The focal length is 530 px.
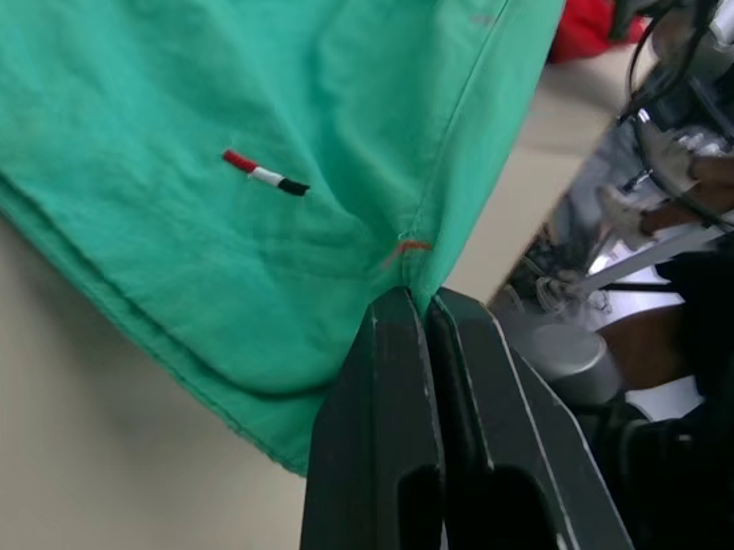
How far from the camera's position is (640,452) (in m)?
0.322

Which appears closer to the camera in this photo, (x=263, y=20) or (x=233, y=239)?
(x=233, y=239)

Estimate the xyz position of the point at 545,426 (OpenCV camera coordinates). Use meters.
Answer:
(0.021, 0.018, 0.063)

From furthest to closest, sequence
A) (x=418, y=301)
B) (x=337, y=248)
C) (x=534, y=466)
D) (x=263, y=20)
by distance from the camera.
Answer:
(x=263, y=20), (x=337, y=248), (x=418, y=301), (x=534, y=466)

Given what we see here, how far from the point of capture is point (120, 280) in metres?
0.122

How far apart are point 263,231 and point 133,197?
0.120 feet

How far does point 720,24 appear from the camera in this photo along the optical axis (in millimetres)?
332

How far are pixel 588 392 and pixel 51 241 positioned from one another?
0.350 metres

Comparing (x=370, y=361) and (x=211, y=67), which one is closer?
(x=370, y=361)

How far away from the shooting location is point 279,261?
0.420 ft

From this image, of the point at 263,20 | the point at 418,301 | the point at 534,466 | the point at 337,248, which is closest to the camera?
the point at 534,466

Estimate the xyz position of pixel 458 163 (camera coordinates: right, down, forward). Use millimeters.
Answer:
(19, -23, 106)

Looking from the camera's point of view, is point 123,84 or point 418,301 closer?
point 418,301

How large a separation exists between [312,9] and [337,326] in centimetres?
13.4

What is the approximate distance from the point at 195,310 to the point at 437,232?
0.191ft

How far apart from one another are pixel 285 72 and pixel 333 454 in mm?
145

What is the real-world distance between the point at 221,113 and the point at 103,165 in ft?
0.121

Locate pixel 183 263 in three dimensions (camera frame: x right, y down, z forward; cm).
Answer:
(-4.4, -0.3, 12.5)

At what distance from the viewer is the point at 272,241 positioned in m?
0.130

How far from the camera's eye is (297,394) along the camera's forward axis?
0.354 feet

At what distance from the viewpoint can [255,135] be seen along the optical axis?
15.0cm

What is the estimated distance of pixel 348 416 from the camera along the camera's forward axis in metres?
0.065

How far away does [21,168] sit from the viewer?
13.4cm
